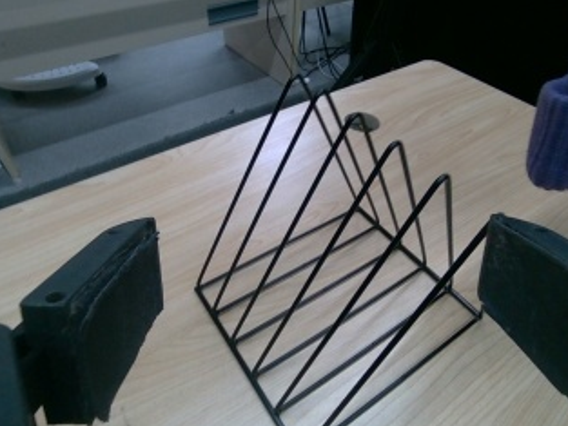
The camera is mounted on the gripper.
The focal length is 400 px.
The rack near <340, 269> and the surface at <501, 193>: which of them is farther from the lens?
the surface at <501, 193>
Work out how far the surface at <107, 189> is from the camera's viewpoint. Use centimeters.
43.4 centimeters
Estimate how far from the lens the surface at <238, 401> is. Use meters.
0.283 meters
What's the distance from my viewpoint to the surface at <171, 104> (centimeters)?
164.7 centimeters
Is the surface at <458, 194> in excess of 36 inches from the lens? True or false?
false
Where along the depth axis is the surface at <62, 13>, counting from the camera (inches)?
44.7 inches
